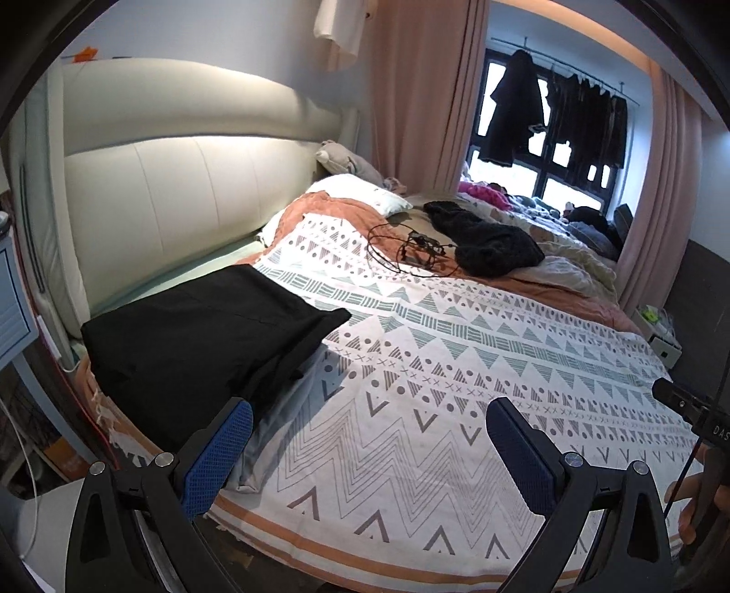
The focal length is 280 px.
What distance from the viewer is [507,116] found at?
136.4cm

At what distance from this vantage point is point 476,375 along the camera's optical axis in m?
0.523

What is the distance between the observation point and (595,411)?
455mm

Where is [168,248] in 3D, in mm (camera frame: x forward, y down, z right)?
(583, -180, -517)

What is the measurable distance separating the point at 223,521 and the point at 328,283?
0.619 m

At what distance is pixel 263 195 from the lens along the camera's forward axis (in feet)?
2.978

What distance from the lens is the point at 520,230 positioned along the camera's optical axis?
111.8 cm

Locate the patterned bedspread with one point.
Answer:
(456,365)

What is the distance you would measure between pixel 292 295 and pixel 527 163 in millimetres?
2600

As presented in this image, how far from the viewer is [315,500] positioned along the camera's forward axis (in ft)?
0.874

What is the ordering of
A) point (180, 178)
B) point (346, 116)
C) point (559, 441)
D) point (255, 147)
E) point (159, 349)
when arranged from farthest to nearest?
1. point (346, 116)
2. point (255, 147)
3. point (180, 178)
4. point (559, 441)
5. point (159, 349)

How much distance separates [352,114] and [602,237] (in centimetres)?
185.8

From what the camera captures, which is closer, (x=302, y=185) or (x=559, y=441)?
(x=559, y=441)

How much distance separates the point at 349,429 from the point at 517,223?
166.6 cm

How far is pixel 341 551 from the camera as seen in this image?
0.222 meters

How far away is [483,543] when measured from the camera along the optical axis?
236 mm

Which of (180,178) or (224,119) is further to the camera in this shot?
(224,119)

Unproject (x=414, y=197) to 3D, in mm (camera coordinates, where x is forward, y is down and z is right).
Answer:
(1310, -604, 242)
